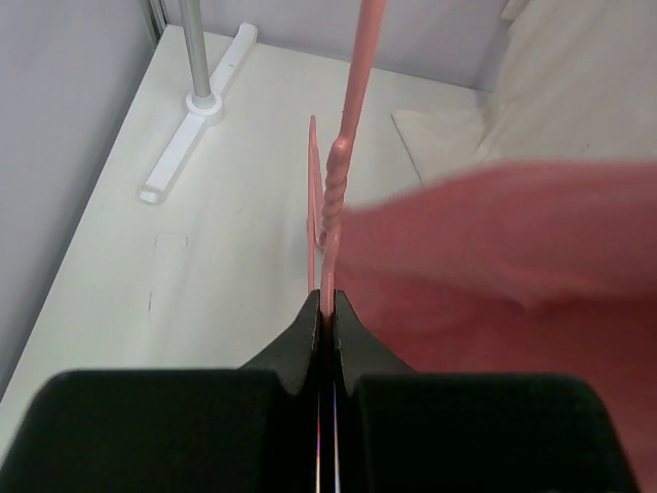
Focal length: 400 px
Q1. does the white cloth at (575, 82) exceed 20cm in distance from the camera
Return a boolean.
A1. True

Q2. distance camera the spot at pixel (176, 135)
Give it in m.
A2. The spot at pixel (176, 135) sits about 0.597m away.

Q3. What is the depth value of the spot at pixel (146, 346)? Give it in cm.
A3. Depth: 50.1cm.

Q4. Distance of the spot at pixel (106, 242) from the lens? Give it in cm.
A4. 54.1cm or so.

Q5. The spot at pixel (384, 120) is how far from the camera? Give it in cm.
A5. That's 68.0cm.

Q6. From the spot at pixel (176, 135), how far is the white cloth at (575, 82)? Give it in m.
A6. They're about 0.533m apart.

